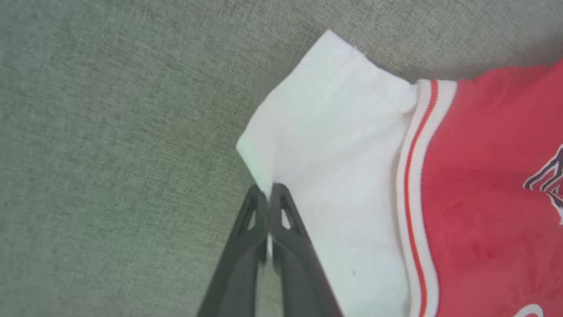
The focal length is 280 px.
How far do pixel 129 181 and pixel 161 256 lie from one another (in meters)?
0.038

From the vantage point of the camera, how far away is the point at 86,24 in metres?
0.090

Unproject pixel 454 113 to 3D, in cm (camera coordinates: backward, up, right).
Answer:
(-12.5, 2.0, 7.5)

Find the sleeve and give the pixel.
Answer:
[332, 175]

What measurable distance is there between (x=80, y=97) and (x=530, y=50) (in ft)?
0.667

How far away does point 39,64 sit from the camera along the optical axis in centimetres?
8.9

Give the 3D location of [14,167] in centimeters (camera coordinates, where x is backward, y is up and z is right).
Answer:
(-9.6, -0.3, -9.5)

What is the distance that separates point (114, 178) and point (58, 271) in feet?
0.165

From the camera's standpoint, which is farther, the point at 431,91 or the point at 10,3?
the point at 431,91

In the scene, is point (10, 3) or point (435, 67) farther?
point (435, 67)

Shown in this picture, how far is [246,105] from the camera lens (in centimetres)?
11.0

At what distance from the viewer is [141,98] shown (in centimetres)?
10.0

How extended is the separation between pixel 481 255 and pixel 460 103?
0.307 ft

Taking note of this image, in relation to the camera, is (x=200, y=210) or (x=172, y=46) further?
(x=200, y=210)

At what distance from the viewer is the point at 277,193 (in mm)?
98

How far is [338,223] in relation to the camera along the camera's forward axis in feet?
0.419

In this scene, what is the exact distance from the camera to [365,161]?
12.4 centimetres

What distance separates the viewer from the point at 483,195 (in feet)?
0.486
